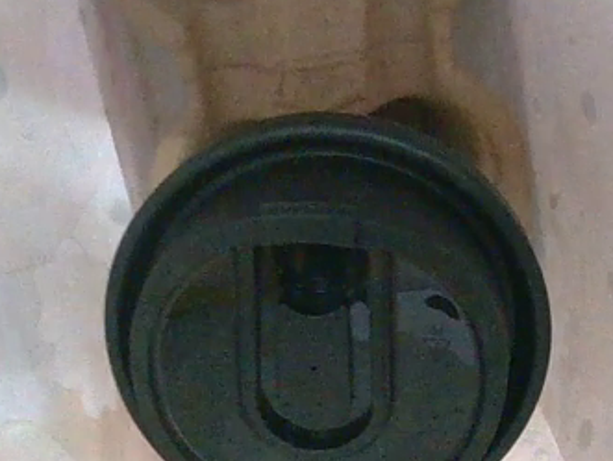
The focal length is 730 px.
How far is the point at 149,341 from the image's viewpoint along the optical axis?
129mm

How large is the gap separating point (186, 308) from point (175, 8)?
0.093 meters

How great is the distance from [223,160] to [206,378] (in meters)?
0.039

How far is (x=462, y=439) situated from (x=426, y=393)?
0.013 meters

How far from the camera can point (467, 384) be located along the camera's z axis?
130 mm

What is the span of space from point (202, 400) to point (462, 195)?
60 millimetres

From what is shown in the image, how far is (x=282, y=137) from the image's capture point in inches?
5.02

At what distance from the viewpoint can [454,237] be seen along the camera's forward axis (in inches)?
4.86

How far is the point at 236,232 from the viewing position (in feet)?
0.393

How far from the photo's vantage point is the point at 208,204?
4.95 inches

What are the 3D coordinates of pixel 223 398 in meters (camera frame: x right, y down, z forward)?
(-0.015, 0.031, 0.133)

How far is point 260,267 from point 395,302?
2.4 cm

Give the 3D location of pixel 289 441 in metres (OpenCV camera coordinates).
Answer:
(-0.003, 0.040, 0.136)

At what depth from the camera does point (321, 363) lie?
5.10 inches

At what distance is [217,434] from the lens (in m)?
0.136

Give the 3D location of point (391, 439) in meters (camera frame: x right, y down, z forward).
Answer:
(0.016, 0.039, 0.135)

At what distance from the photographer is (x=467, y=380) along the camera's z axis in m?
0.130
